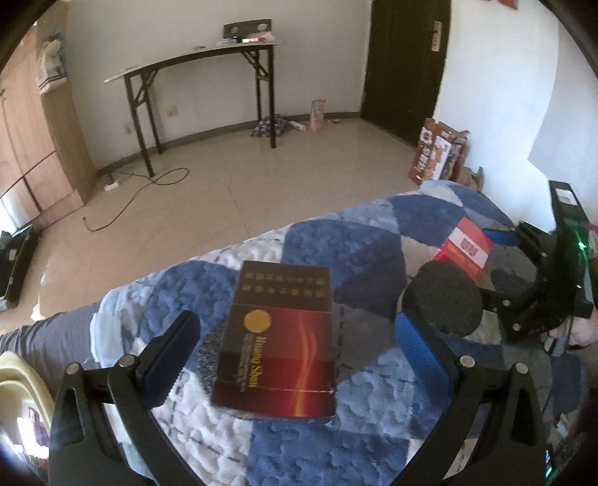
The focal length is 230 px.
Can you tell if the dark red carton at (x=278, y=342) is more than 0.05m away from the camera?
yes
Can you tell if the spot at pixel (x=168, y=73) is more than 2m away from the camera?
no
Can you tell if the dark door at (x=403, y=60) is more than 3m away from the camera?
no
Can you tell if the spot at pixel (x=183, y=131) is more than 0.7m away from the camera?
yes
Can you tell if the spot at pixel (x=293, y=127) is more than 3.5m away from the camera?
no
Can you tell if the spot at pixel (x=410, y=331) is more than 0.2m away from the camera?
no
